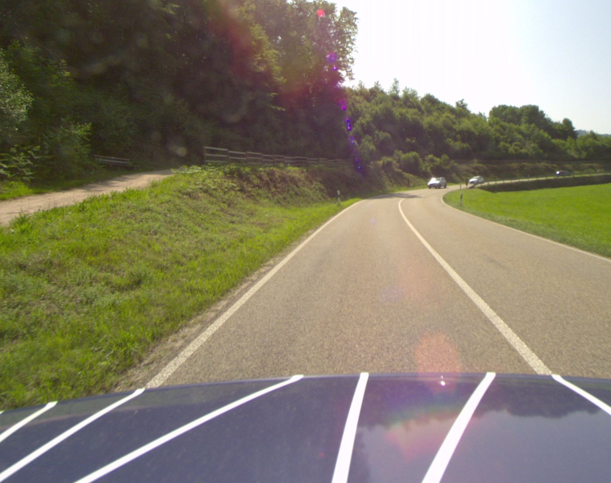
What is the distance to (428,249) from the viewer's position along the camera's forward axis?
858 centimetres

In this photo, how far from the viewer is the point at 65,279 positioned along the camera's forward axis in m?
5.53

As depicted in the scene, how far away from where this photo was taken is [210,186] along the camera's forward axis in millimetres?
14978

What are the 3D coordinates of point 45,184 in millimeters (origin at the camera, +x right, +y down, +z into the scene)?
(-7417, -1784, 12222)

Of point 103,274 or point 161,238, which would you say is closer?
point 103,274

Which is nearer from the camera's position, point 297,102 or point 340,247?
point 340,247

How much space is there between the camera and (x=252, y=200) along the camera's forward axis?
17.9 m

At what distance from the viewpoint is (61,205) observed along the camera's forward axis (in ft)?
33.3

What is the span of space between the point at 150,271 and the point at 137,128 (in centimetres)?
1676

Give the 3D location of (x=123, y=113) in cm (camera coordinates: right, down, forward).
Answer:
(-907, -662, 2017)

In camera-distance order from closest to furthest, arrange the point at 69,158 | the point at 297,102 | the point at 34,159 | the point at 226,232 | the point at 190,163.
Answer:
the point at 226,232 < the point at 34,159 < the point at 69,158 < the point at 190,163 < the point at 297,102

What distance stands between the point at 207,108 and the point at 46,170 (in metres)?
20.2

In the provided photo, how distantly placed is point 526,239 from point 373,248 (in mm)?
4187

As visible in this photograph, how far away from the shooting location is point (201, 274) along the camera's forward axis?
22.2 feet

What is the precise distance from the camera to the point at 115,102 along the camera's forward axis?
21950 mm

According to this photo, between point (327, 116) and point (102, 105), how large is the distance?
136 feet

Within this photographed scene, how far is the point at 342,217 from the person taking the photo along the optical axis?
60.1 feet

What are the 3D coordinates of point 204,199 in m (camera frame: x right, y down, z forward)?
(-3.32, -1.51, 13.55)

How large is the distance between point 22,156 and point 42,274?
947cm

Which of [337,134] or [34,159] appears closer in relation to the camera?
[34,159]

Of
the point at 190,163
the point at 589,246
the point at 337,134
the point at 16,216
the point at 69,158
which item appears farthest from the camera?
the point at 337,134

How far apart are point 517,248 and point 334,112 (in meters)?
59.7

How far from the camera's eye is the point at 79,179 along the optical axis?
44.4 feet
